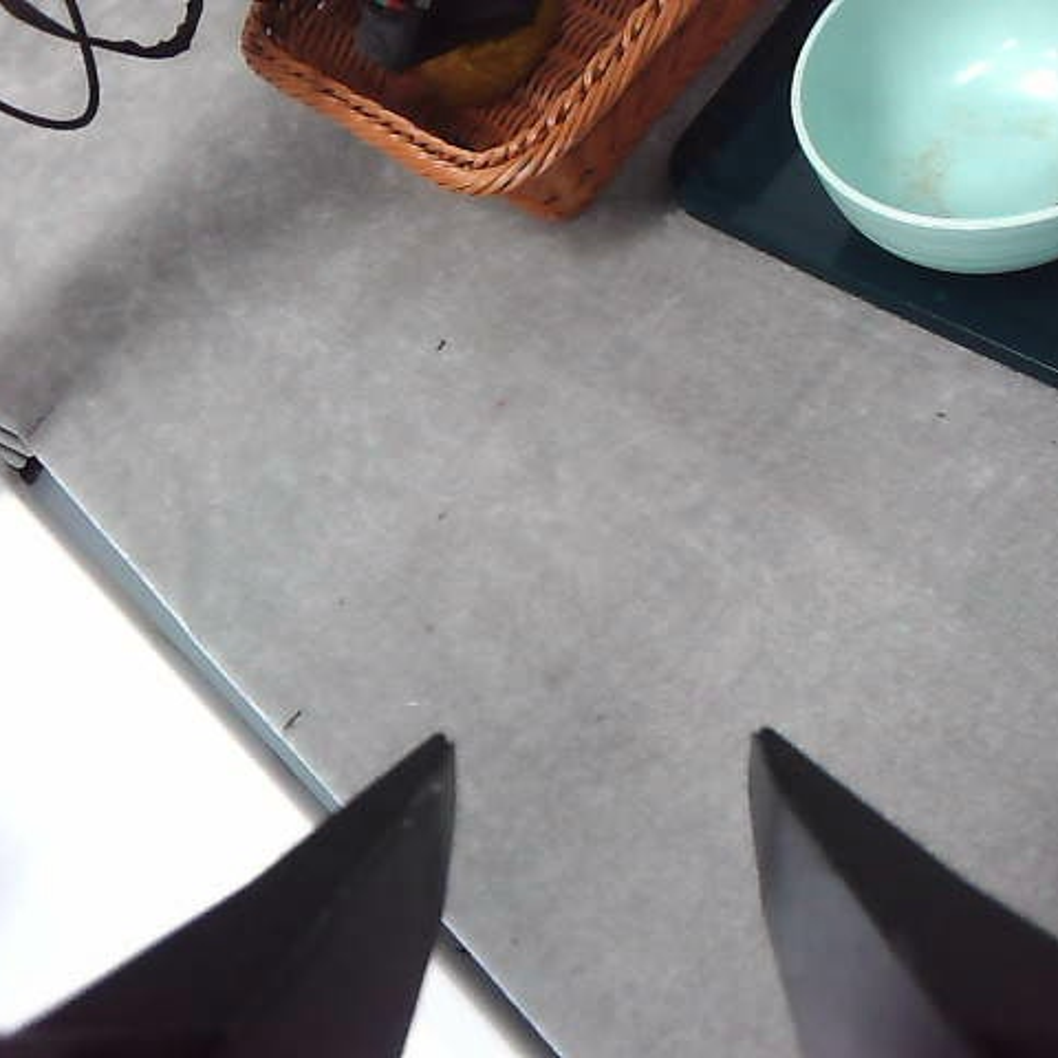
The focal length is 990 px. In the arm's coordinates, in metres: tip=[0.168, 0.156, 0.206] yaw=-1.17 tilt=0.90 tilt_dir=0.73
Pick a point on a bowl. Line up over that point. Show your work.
Bowl: at (984, 133)
Spot straight below the gripper: (844, 915)
Offset right in the image ~ 0.077 m
Offset up in the image ~ 0.254 m
Image right, in the arm's axes = (cos(yaw), sin(yaw)) = (cos(-1.17), sin(-1.17)) = (0.390, -0.921)
Image up, in the arm's axes = (-sin(yaw), cos(yaw)) = (0.921, 0.390)
Move = offset right * image right + offset up * image up = 0.077 * (0.390, -0.921) + 0.254 * (0.921, 0.390) = (0.264, 0.028) m
Target = tip + move = (0.168, 0.156) + (0.264, 0.028) = (0.432, 0.184) m
Length of the move = sqrt(0.264**2 + 0.028**2) = 0.265 m
Lined up before moving (within 0.02 m)? 0.265 >= 0.02, so no
